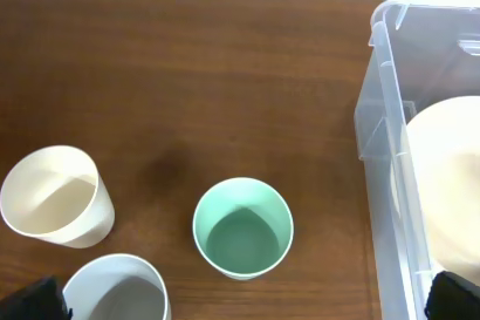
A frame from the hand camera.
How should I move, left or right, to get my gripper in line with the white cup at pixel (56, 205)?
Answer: I'm going with left.
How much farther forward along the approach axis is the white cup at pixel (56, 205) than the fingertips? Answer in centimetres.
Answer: Close to 21.8 cm.
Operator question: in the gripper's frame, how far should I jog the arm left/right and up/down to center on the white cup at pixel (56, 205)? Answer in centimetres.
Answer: Move the gripper 17.5 cm to the left and 11.5 cm down.
